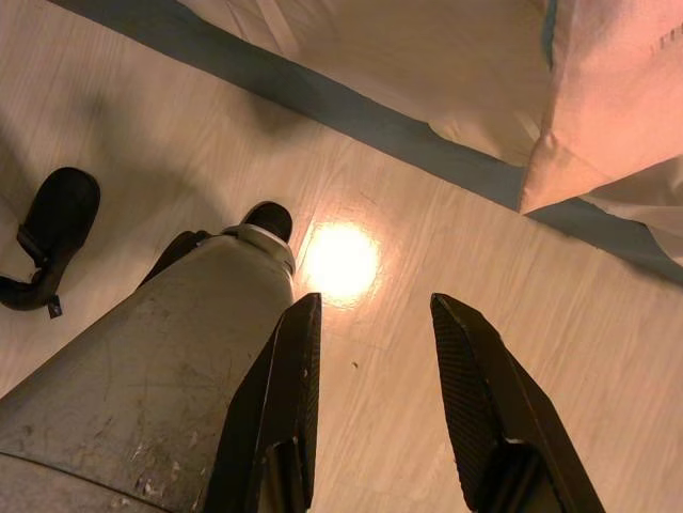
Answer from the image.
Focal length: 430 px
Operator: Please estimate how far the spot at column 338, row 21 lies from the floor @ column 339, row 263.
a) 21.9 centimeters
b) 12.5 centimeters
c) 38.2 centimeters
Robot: c
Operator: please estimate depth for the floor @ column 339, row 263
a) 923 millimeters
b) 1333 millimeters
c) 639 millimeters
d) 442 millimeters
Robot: c
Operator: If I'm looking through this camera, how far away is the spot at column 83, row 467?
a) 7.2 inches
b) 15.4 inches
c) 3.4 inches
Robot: c
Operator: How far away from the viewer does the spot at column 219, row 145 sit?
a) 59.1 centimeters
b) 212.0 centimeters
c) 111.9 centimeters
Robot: a
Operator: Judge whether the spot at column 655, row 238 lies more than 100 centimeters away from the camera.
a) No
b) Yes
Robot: a
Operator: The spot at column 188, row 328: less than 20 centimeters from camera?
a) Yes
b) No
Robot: a
